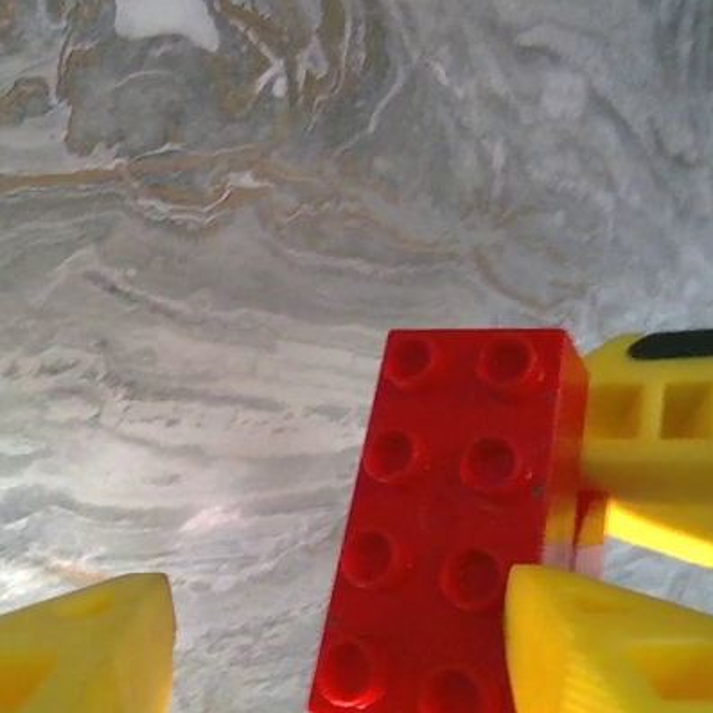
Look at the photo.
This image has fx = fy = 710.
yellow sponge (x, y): Not found.
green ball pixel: No green ball in view.
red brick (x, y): <451, 543>
